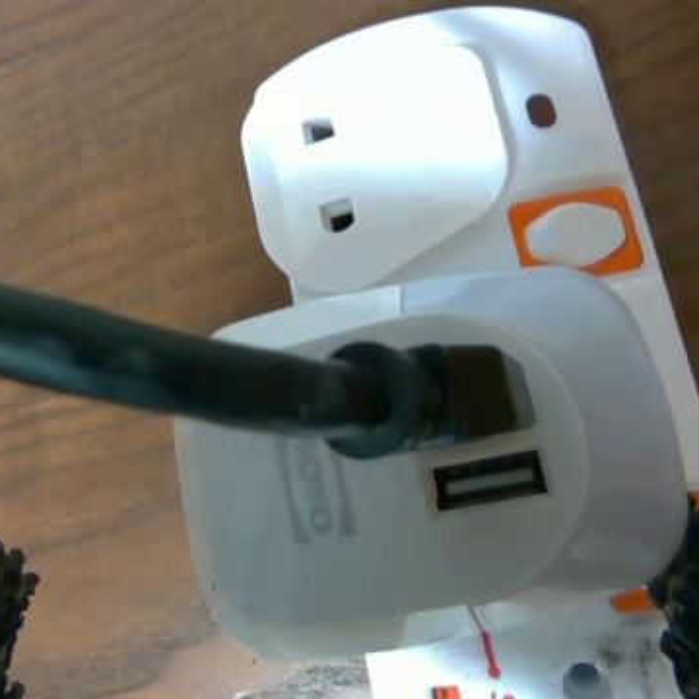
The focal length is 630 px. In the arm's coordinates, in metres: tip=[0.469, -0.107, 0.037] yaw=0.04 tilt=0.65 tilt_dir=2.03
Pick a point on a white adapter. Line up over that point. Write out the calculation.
White adapter: pixel (350, 550)
Going straight down, the gripper lands at: (307, 577)
Gap right in the image ≈ 0.010 m
Gap up in the image ≈ 0.007 m
Image right, in the arm's axes = (cos(yaw), sin(yaw)) = (cos(0.04), sin(0.04)) = (0.999, 0.040)
Image up, in the arm's axes = (-sin(yaw), cos(yaw)) = (-0.040, 0.999)
Move = gap right × image right + gap up × image up = 0.010 × (0.999, 0.040) + 0.007 × (-0.040, 0.999) = (0.010, 0.007) m
Goal = tip + move = (0.469, -0.107) + (0.010, 0.007) = (0.479, -0.100) m
Distance to move = √(0.010² + 0.007²) = 0.012 m
Lined up already (within 0.02 m)? 0.012 < 0.02, so yes
